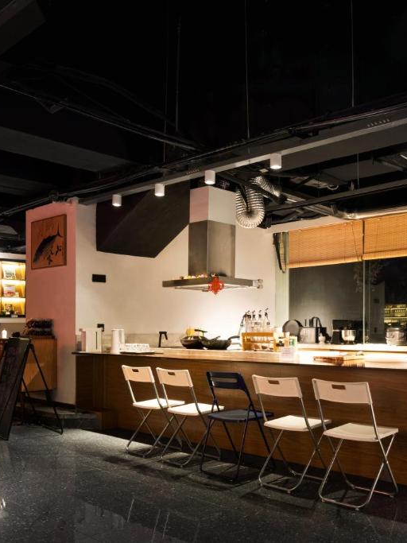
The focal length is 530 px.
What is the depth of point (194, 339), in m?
6.79
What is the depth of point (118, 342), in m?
6.43
